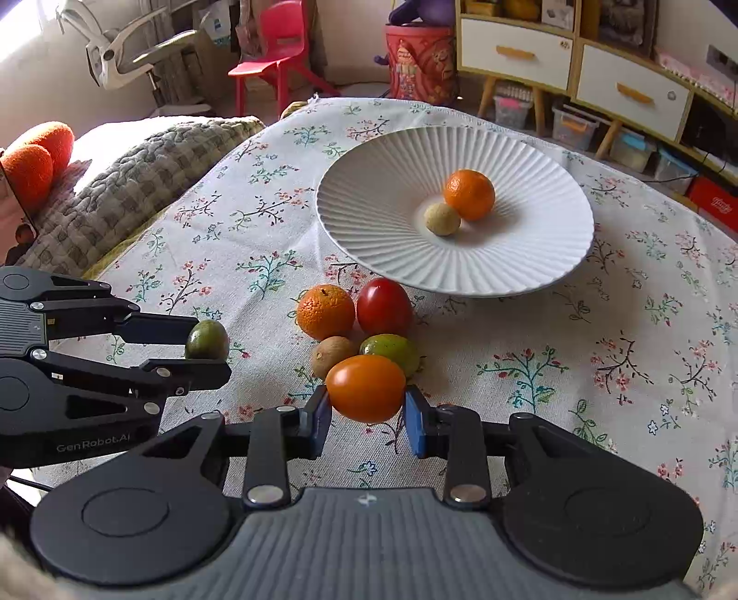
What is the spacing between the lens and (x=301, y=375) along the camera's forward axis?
20.6cm

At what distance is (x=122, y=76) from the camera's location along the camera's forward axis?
3.018 ft

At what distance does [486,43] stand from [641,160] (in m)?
0.64

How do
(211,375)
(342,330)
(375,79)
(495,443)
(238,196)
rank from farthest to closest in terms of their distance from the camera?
(375,79) > (238,196) > (342,330) > (211,375) > (495,443)

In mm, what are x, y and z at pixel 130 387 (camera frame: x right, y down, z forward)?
(-98, 31, 117)

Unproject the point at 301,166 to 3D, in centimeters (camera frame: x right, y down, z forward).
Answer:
(-7.0, -15.8, 34.1)

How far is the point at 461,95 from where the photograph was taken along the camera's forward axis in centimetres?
111.0

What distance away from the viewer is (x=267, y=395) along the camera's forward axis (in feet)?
0.65

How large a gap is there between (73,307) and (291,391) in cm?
13.7

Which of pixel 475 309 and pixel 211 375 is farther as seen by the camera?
pixel 475 309

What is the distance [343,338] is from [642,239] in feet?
0.98

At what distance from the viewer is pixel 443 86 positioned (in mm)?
1031

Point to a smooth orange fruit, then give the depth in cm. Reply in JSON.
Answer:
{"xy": [366, 388], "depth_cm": 13.2}

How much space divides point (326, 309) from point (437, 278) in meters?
0.07

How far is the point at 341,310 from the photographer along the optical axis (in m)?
0.20

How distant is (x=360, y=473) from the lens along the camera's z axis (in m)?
0.17

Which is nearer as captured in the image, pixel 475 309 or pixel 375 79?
pixel 475 309

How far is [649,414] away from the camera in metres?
0.16
